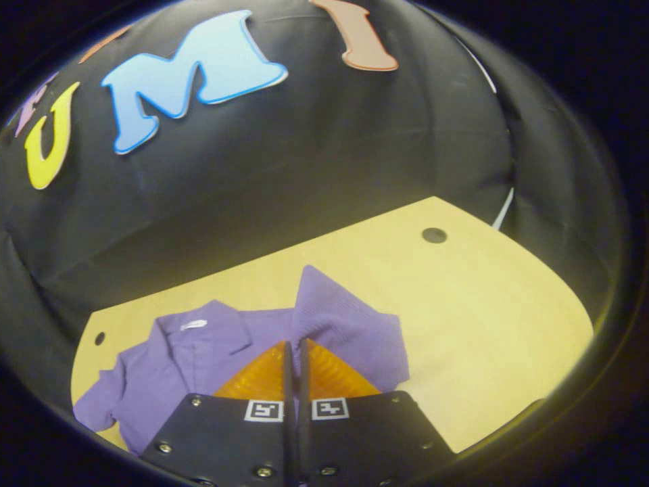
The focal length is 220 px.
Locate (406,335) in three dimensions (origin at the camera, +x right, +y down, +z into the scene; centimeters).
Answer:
(9.9, 11.5, 22.6)

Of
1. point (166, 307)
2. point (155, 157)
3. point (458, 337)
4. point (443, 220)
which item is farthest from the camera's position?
point (443, 220)

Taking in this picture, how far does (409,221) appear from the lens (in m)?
0.465

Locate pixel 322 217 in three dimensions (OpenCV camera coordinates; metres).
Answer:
(-0.002, -0.061, 0.455)

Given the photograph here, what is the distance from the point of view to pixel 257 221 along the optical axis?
405 mm

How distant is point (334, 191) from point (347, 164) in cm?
7.0

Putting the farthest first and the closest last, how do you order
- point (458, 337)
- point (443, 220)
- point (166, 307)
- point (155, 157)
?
point (443, 220) > point (166, 307) > point (155, 157) > point (458, 337)

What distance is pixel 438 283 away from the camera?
0.291 metres

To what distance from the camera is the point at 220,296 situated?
0.346 meters

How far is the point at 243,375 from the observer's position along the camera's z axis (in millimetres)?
85

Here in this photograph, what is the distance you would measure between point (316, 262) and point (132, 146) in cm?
41.3

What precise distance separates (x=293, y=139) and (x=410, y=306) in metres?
0.348

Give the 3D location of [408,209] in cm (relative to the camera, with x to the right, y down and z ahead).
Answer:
(20.6, -9.7, 51.4)

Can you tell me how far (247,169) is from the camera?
13.72 inches

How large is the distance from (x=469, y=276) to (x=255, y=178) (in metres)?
0.397

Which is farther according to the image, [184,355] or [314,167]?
[314,167]

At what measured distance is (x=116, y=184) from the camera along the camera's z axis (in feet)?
0.848

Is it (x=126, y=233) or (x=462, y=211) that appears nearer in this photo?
(x=126, y=233)

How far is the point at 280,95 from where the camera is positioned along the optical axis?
298 mm

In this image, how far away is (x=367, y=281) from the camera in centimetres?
32.3

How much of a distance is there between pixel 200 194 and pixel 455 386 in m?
0.477

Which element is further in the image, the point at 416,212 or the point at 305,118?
the point at 416,212

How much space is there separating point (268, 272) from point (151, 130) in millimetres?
366
